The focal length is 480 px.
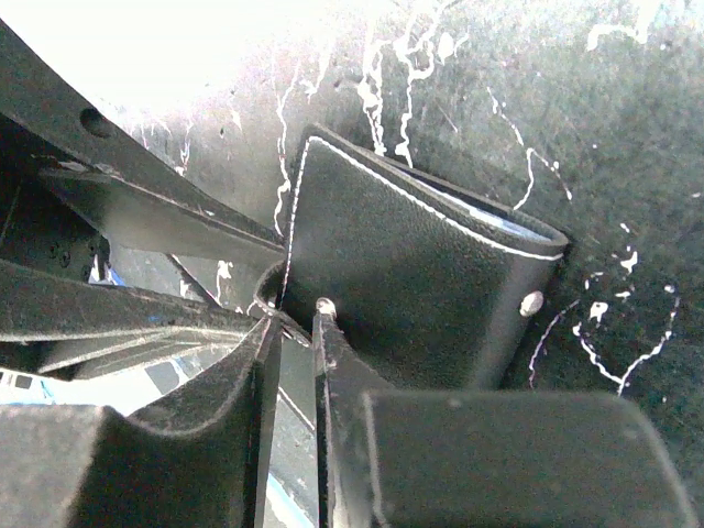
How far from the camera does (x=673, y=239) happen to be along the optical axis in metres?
0.098

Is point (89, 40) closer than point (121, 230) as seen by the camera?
No

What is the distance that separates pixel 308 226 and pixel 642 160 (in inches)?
3.53

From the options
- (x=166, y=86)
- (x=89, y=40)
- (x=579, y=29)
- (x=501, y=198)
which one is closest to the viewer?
(x=579, y=29)

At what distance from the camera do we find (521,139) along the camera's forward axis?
0.114 m

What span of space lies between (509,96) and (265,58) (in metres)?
0.094

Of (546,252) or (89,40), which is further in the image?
(89,40)

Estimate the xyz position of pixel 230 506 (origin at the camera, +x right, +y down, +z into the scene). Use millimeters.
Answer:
(-17, 34, 64)

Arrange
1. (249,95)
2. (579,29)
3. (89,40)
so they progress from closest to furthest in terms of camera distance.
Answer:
(579,29) → (249,95) → (89,40)

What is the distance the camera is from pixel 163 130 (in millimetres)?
237

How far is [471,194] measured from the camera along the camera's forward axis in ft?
0.410

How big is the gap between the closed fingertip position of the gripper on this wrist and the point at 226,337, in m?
0.024

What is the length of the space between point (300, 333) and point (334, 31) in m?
0.100

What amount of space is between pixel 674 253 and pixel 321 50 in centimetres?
11.1

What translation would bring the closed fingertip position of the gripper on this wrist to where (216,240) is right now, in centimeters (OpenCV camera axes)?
(-2.8, -2.7, 1.3)

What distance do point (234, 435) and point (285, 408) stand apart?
0.164 metres

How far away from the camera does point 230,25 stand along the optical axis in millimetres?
178

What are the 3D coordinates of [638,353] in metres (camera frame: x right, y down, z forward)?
(0.063, 0.020, 0.108)

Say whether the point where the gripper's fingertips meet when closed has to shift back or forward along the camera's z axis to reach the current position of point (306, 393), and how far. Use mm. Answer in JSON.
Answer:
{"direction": "forward", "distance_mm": 49}

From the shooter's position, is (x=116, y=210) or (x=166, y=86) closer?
(x=116, y=210)

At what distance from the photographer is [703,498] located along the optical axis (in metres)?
0.107

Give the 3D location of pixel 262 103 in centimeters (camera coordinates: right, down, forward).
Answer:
(-3.4, -6.0, 17.6)

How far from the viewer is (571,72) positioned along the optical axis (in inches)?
4.06

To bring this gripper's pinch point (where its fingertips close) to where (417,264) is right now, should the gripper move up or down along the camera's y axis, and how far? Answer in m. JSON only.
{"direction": "up", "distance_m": 0.019}

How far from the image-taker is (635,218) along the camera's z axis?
0.335 feet

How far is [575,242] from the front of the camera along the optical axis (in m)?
0.112

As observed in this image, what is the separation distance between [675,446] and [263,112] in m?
0.158
